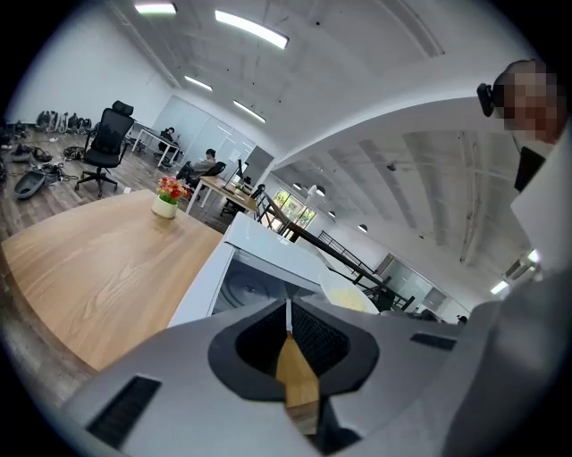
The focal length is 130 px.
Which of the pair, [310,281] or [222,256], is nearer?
[222,256]

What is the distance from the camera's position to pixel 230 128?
379.0cm

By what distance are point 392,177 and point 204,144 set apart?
19.207ft

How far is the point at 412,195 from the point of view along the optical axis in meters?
2.777

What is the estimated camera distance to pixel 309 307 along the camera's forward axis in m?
0.090

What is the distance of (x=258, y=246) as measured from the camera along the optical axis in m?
0.333

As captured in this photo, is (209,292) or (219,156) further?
(219,156)

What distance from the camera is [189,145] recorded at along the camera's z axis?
3.538 m

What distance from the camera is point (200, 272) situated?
0.150 metres

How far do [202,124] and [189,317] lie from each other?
18.702 ft

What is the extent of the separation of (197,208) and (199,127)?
11.060 ft

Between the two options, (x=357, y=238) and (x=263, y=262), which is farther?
(x=357, y=238)

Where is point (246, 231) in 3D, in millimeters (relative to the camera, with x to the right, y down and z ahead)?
(-116, 1, 365)

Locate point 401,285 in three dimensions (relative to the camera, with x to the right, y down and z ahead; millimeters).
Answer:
(4964, 2369, 4645)

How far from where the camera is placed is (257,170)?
4789 millimetres

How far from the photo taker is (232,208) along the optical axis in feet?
10.292

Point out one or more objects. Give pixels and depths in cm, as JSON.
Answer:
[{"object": "turntable", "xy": [248, 286], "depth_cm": 47.5}]

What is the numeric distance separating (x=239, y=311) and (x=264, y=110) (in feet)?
17.116
